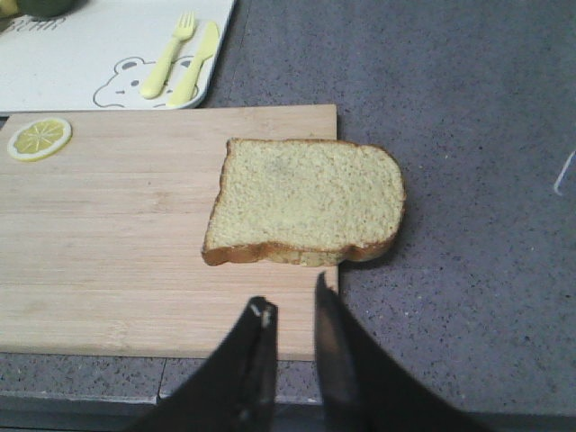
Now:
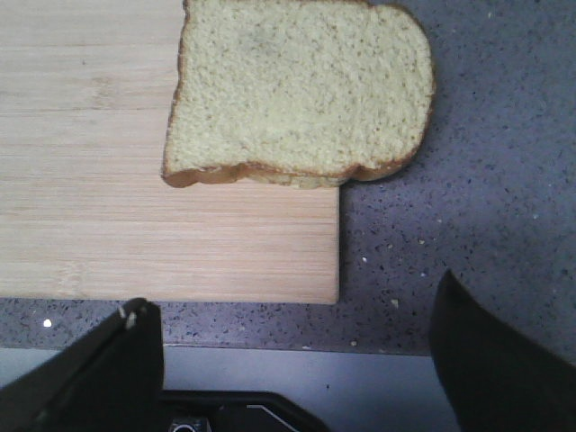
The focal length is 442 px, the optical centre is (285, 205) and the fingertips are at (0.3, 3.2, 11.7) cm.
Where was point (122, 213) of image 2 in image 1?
[167, 284]
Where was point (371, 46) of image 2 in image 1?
[358, 169]
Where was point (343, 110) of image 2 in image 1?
[339, 208]
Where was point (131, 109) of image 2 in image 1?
[182, 212]
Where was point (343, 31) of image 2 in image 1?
[338, 161]
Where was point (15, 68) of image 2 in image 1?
[97, 186]
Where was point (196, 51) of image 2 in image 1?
[233, 173]
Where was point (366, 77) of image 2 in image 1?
[355, 188]
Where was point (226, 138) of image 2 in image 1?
[252, 226]
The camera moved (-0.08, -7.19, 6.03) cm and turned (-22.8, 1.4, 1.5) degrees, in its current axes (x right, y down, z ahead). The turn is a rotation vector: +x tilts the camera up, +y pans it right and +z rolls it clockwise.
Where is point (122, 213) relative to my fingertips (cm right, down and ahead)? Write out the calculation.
In image 1: (167, 284)
Lens distortion: small
Corrected for the turn = (167, 284) rotated by (22.8, -1.4, -1.5) degrees = (154, 109)
Disparity in y = 109 − 213 = -104 px
Pixels from centre = 109 − 205 = -96 px
Depth = (focal length × move down − pixels from centre × move ahead) / disparity = (442 × (-7.19) − (-96) × 6.03) / (-104) = (-3177.98 − (-578.88)) / (-104) = -2599.1 / (-104) = 25.0 cm
Right of the camera = (x − centre x) × depth / focal length = (122 − 285) × 25.0 / 442 = -9.2 cm
Down from the camera = (y − centre y) × depth / focal length = (213 − 205) × 25.0 / 442 = 0.5 cm
Offset = (right, down, depth) − fingertips = (-9.2, 0.5, 25.0) − (0.3, 3.2, 11.7) = (-9.5, -2.7, 13.3) cm
Is that point where the fingertips would close? no
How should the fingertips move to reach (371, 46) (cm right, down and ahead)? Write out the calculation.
In image 1: (358, 169)
Lens distortion: small
Corrected for the turn = (358, 169) rotated by (22.8, -1.4, -1.5) degrees = (352, -26)
Disparity in y = -26 − 46 = -72 px
Pixels from centre = -26 − 205 = -231 px
Depth = (focal length × move down − pixels from centre × move ahead) / disparity = (442 × (-7.19) − (-231) × 6.03) / (-72) = (-3177.98 − (-1392.93)) / (-72) = -1785.05 / (-72) = 24.8 cm
Right of the camera = (x − centre x) × depth / focal length = (371 − 285) × 24.8 / 442 = 4.8 cm
Down from the camera = (y − centre y) × depth / focal length = (46 − 205) × 24.8 / 442 = -8.9 cm
Offset = (right, down, depth) − fingertips = (4.8, -8.9, 24.8) − (0.3, 3.2, 11.7) = (4.5, -12.1, 13.1) cm
Is that point where the fingertips would close? no
